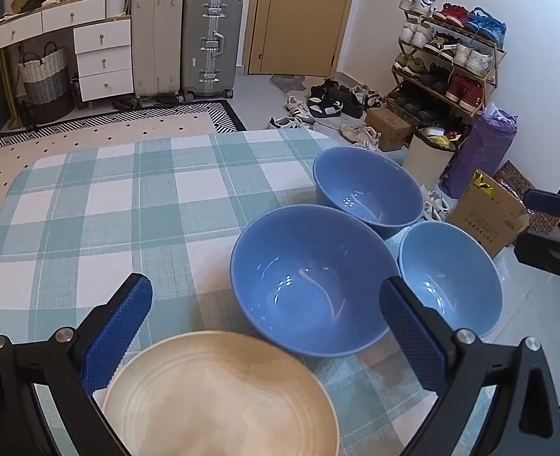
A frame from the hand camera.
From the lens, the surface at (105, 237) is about 38 centimetres away.
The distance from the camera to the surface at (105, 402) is 19 centimetres.
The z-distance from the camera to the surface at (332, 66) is 276 centimetres.
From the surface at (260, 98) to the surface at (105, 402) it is 227 centimetres.
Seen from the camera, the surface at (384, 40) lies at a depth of 205 centimetres.
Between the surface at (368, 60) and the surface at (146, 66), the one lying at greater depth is the surface at (368, 60).
